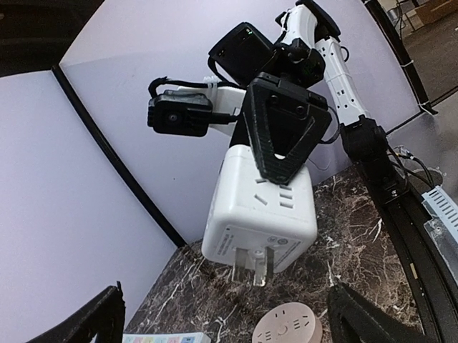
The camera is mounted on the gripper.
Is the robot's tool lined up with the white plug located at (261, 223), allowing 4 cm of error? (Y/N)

Y

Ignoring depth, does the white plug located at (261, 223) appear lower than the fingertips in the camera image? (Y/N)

N.

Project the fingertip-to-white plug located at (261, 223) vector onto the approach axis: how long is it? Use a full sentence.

In the pointing direction, the distance still to close between the jaws and the white plug located at (261, 223) is 3.2 cm.

